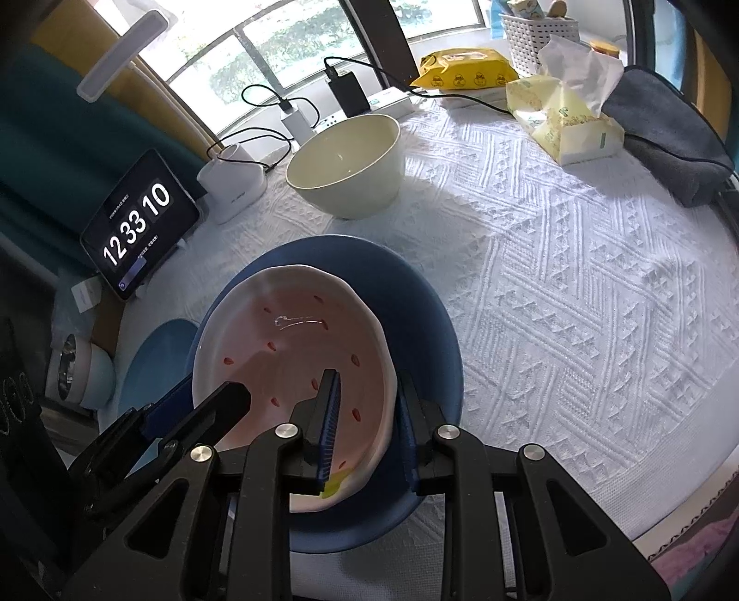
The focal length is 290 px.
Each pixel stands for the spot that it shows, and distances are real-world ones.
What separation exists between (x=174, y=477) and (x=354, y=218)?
0.260m

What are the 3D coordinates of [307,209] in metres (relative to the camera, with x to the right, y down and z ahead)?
(-0.068, -0.109, 0.318)

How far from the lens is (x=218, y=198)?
1.298 feet

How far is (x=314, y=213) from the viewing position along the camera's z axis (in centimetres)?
30.9

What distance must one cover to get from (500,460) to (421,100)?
455 millimetres

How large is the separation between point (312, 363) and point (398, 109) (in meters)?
0.361

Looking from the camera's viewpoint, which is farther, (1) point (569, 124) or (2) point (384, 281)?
(1) point (569, 124)

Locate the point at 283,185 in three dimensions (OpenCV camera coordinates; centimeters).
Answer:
(-11.7, -16.6, 36.9)

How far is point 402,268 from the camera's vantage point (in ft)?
0.424

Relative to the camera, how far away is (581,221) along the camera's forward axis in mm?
180

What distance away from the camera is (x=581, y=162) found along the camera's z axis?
0.199 m

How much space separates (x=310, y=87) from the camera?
4.639 ft

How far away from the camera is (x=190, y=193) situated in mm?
428

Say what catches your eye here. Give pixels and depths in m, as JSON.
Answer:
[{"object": "dark blue round plate", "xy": [415, 295], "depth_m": 0.123}, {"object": "tissue pack", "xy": [568, 125], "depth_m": 0.169}, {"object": "tablecloth", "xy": [577, 287], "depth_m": 0.164}]

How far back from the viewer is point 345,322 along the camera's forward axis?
0.140m

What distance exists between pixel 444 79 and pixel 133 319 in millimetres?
628

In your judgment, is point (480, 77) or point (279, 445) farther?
point (480, 77)

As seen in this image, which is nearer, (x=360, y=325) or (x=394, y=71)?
(x=360, y=325)
